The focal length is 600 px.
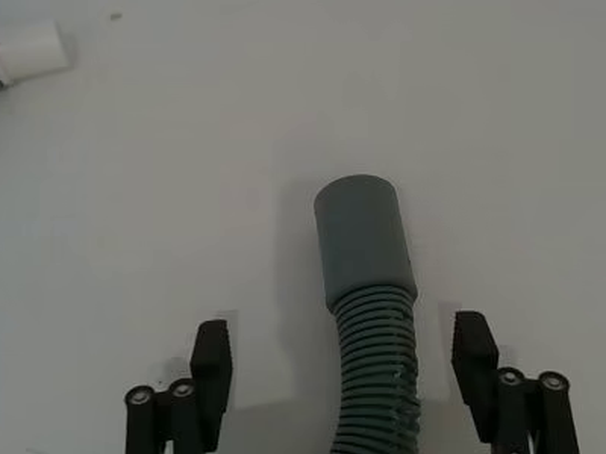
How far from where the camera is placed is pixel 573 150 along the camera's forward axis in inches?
8.44

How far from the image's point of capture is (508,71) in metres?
0.24

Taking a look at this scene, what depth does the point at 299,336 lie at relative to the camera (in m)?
0.18

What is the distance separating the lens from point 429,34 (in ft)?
0.82

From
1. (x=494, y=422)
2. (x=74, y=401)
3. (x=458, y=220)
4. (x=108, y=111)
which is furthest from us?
(x=108, y=111)

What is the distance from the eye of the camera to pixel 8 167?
0.22 m

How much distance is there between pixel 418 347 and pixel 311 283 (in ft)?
0.12

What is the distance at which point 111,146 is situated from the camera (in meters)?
0.22

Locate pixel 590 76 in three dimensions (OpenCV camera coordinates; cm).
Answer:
(11.6, -6.1, 23.5)

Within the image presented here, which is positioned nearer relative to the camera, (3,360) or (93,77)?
(3,360)

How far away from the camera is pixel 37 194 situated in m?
0.21

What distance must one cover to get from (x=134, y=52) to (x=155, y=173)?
2.63 inches

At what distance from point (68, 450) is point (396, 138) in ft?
0.48

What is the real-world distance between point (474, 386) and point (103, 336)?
0.356 ft

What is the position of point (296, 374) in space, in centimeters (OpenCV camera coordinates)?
(-0.2, 4.2, 17.3)

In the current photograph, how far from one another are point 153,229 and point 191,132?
1.72 inches

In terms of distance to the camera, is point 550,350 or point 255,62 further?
point 255,62

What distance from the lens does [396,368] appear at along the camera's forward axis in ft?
0.49

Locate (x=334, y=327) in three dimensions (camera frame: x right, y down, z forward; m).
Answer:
(0.009, 0.030, 0.180)

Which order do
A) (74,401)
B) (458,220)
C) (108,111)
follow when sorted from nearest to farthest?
(74,401) → (458,220) → (108,111)

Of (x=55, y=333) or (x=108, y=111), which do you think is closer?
(x=55, y=333)

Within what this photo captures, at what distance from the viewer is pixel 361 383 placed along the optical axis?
0.15 m
